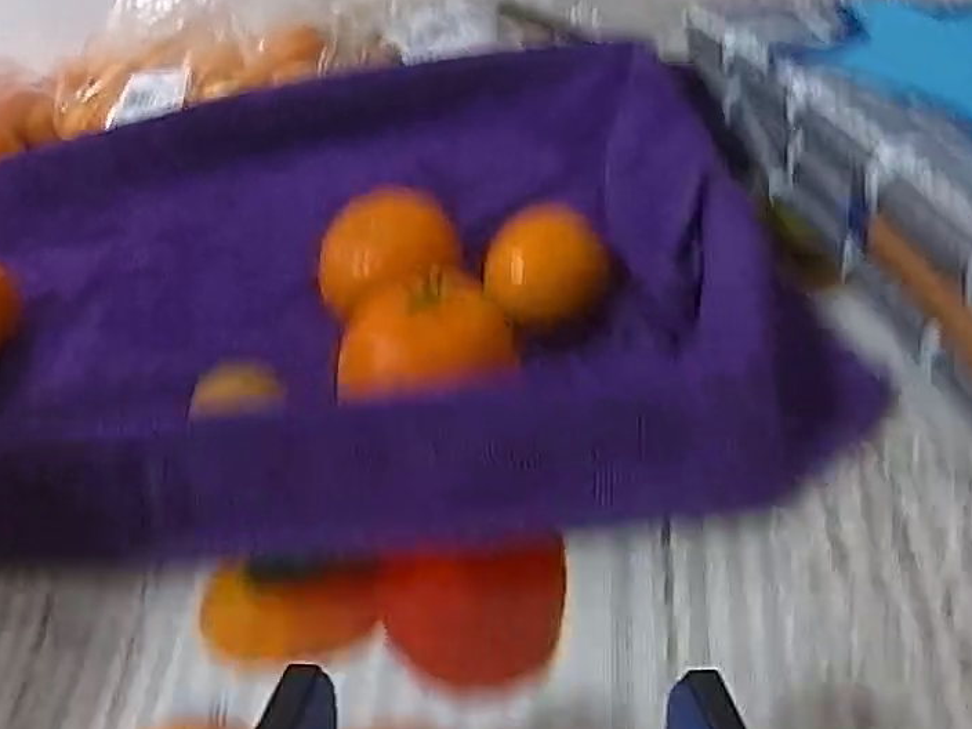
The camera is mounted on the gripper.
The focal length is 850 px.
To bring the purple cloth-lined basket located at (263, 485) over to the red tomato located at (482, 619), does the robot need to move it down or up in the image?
down

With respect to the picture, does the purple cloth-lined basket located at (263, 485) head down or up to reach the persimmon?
down

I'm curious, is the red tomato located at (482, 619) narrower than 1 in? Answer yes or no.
No

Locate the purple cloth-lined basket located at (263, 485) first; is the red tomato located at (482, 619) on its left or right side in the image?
right

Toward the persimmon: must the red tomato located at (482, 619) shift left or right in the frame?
left

